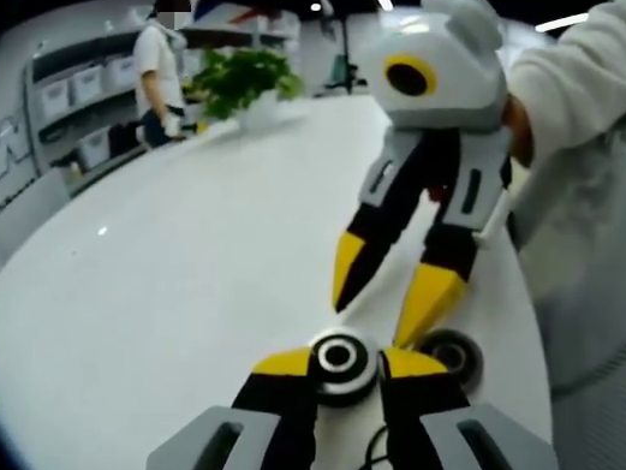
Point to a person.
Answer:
(165,67)

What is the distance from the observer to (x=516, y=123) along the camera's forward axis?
123mm

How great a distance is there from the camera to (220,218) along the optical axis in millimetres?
311

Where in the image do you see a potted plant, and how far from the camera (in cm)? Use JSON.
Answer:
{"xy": [243, 79], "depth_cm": 62.1}

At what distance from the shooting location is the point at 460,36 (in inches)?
3.26

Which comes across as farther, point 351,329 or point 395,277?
point 395,277

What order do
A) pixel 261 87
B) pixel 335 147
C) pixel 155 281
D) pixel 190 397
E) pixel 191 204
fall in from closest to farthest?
pixel 190 397 → pixel 155 281 → pixel 191 204 → pixel 335 147 → pixel 261 87

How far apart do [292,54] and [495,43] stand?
14.314ft

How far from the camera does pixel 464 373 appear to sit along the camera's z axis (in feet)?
0.325

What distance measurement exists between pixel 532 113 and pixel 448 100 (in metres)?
0.111

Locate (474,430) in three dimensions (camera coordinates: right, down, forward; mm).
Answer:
(41, 53, 43)

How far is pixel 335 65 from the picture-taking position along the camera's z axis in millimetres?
1671

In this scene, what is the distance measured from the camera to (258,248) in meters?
0.247

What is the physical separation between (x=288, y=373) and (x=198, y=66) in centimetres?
278.8

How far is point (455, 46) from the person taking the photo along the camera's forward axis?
80 millimetres

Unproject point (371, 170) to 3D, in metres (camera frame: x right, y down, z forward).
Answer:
(0.040, -0.044, 0.167)

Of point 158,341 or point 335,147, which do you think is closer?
point 158,341

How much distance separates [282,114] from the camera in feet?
3.442

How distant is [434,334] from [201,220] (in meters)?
0.297
